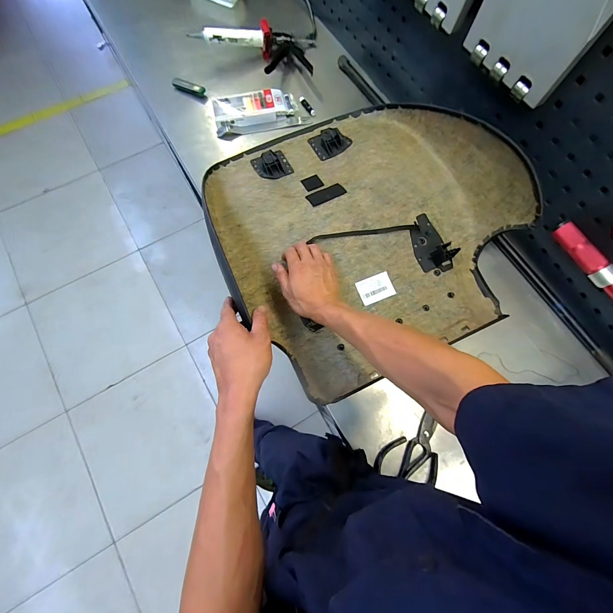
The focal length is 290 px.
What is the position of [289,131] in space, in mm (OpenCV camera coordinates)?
(-41, -420, 690)

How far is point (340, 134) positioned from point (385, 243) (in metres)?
0.282

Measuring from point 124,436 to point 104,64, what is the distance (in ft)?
6.713

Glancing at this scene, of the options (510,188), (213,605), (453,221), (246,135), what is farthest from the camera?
(246,135)

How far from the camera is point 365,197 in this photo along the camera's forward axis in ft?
1.919

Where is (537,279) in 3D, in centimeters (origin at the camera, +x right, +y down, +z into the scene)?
(48.7, -5.6, 60.7)

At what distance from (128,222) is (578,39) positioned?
1659 mm

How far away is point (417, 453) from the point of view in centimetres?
50.4

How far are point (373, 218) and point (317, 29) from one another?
58.9 cm

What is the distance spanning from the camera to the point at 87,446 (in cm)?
122.5

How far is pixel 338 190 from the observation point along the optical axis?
59.2 cm

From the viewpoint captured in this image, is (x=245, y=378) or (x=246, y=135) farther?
(x=246, y=135)

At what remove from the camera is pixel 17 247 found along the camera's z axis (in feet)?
4.697

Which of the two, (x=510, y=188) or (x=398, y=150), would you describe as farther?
(x=398, y=150)

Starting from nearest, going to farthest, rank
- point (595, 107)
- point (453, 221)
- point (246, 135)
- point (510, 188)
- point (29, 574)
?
point (595, 107) < point (510, 188) < point (453, 221) < point (246, 135) < point (29, 574)

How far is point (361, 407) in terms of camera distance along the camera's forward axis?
535mm

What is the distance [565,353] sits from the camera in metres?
0.592

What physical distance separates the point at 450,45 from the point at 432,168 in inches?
7.87

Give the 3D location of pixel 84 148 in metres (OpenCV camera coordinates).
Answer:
(-1.191, -0.849, 1.544)

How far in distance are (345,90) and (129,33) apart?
0.628 meters

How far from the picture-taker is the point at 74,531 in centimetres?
114.6

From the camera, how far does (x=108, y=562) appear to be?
3.758 ft

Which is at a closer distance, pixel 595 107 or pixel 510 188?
pixel 595 107
